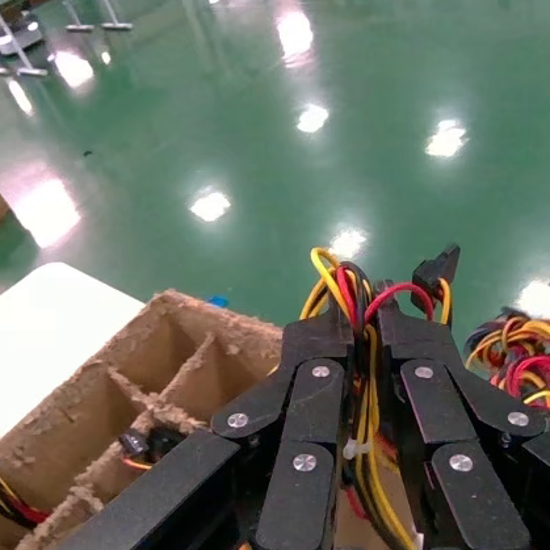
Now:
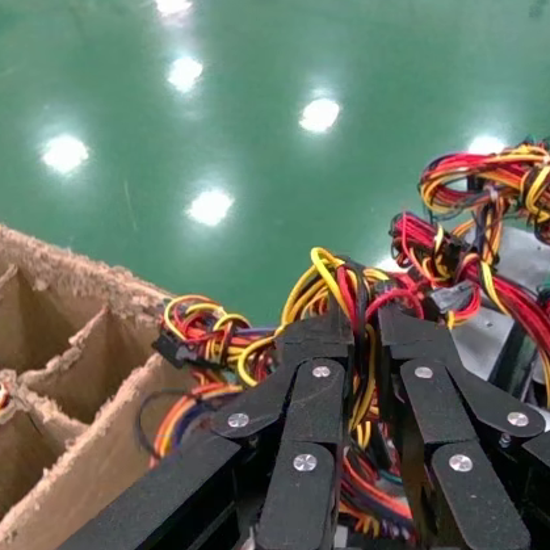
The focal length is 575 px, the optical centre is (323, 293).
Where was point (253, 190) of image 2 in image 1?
[389, 229]
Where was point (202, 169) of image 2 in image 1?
[339, 214]
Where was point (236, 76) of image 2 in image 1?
[365, 118]
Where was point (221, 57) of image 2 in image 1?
[346, 102]
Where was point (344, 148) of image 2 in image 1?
[477, 177]
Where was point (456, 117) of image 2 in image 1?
out of view
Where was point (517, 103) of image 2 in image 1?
out of view
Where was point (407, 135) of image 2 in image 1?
[543, 154]
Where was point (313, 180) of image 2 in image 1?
[449, 211]
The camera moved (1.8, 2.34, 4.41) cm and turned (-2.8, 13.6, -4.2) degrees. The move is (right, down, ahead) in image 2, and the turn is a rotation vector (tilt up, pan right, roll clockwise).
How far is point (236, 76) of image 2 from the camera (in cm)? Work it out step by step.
Match in image 1: (365, 118)
Lens distortion: small
With the camera's turn undone = (365, 118) rotated by (2.8, -13.6, 4.2) degrees = (241, 84)
Shift in y = 84 − 76 = 8 px, too small to triangulate
Estimated depth ≈ 276.6 cm
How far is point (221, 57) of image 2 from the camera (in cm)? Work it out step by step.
Match in image 1: (346, 102)
Lens distortion: small
With the camera's turn undone = (346, 102) rotated by (2.8, -13.6, 4.2) degrees = (223, 64)
Shift in y = 64 − 57 = 7 px, too small to triangulate
Estimated depth ≈ 290.7 cm
